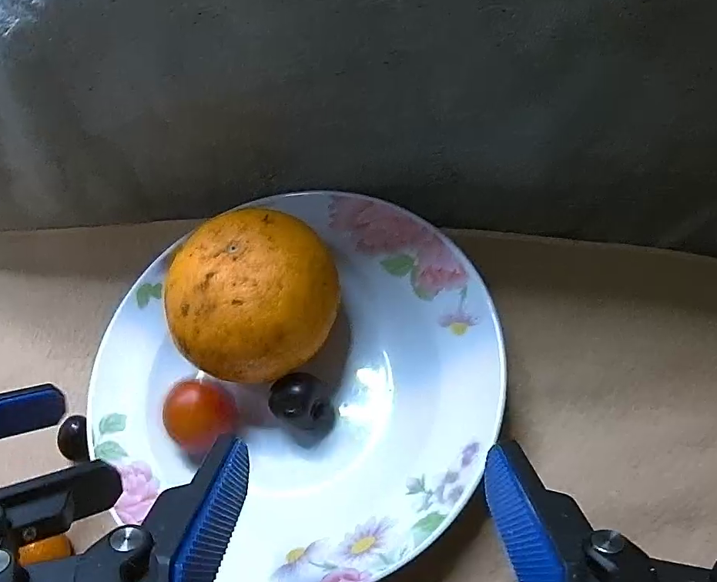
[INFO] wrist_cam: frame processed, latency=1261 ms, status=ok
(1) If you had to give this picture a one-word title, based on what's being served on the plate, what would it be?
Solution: Fruit
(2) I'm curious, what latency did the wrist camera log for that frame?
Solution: The logged latency was 1261 ms.
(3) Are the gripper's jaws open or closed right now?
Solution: The gripper's jaws are open.
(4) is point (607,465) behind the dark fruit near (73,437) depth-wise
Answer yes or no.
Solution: no
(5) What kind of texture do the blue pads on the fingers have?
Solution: Fine parallel ridges
